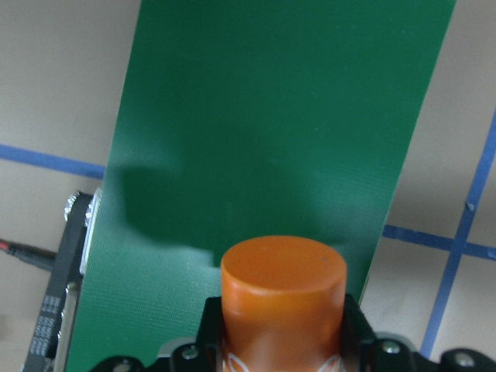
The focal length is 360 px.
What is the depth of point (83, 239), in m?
0.216
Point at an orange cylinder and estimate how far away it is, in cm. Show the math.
Pixel: (284, 282)
Endpoints: (222, 303), (342, 303)
Size in the image = 342 − 222 = 120 px
Physical size ≈ 4.3 cm
Distance = focal length × physical size / size in the image = 360 × 4.3 / 120 = 12.9 cm
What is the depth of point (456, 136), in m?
0.261
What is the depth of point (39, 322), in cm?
20.8
